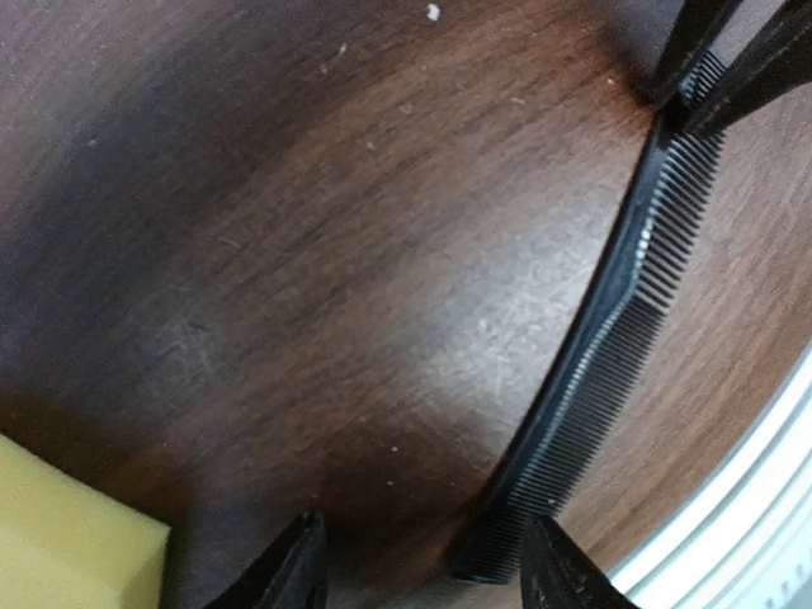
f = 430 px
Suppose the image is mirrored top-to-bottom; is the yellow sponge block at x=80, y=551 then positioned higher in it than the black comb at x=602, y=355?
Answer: yes
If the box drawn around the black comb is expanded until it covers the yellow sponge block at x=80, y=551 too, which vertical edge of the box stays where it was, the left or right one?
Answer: right
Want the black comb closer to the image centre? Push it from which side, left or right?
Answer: right
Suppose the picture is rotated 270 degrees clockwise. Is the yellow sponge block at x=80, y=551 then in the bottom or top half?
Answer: bottom
